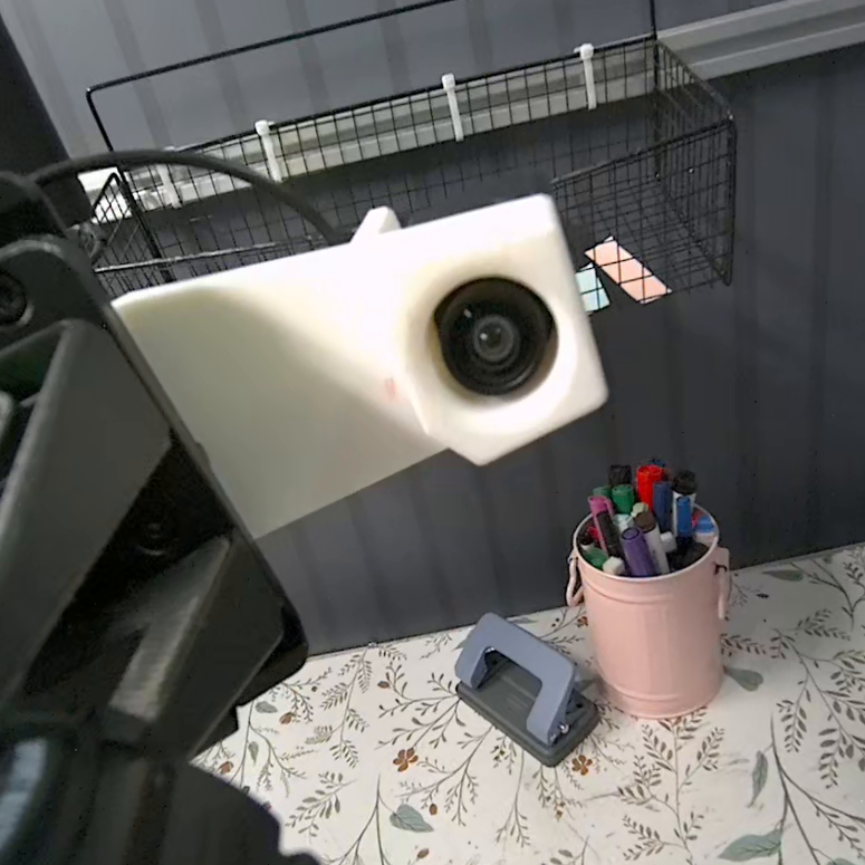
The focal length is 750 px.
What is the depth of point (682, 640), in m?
0.49
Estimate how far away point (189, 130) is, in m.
0.51
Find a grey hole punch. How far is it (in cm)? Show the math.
Pixel: (518, 678)
Edges: (465, 640), (585, 735)
Apparent span = sqrt((585 - 465)^2 + (735 - 640)^2) = 153 px
True span: about 11.0 cm
Depth = focal length * true span / apparent span = 750 * 11.0 / 153 = 53.9 cm
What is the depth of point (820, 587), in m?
0.59
